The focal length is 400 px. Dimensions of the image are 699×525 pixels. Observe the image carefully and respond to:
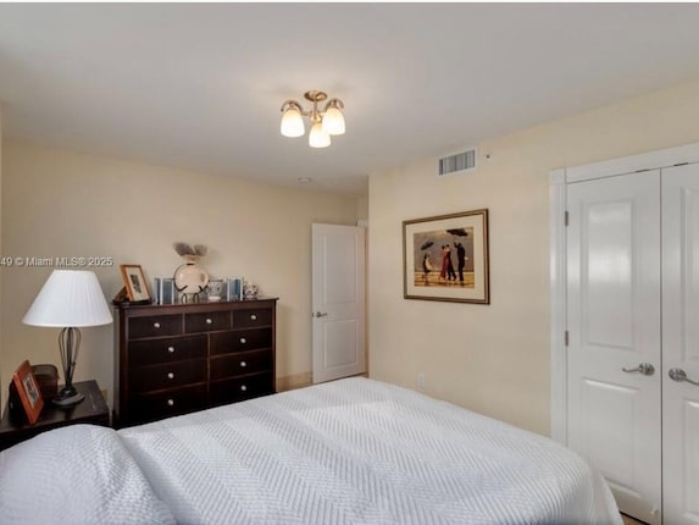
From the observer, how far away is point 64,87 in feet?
6.90

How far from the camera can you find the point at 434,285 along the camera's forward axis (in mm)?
3412

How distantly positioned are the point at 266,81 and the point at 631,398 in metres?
2.66

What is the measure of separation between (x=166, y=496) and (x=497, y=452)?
1172 mm

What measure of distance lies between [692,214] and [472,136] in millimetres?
1392

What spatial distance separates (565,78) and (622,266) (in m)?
1.11

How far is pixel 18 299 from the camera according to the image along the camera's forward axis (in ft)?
10.1

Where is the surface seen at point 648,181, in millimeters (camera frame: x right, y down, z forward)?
(1661, -452, 2220)

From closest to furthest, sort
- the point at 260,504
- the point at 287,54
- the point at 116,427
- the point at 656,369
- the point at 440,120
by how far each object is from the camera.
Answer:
the point at 260,504 < the point at 287,54 < the point at 656,369 < the point at 440,120 < the point at 116,427

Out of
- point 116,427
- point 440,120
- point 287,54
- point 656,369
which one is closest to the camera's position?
point 287,54

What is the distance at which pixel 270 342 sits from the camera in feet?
12.7

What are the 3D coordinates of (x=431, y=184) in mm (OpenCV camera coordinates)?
(710, -675, 3459)

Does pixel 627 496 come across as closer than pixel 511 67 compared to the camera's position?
No

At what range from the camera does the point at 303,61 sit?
185 centimetres

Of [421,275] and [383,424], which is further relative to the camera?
[421,275]

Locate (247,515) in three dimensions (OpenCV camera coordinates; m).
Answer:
(-0.30, 0.73, 1.15)

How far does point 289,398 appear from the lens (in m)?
2.17

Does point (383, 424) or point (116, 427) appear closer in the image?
point (383, 424)

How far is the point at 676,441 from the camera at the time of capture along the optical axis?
2.10m

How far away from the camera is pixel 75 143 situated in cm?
306

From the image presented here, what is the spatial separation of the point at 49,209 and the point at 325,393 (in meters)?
2.76

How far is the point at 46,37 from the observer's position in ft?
5.41

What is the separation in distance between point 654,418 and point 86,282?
3.20 meters
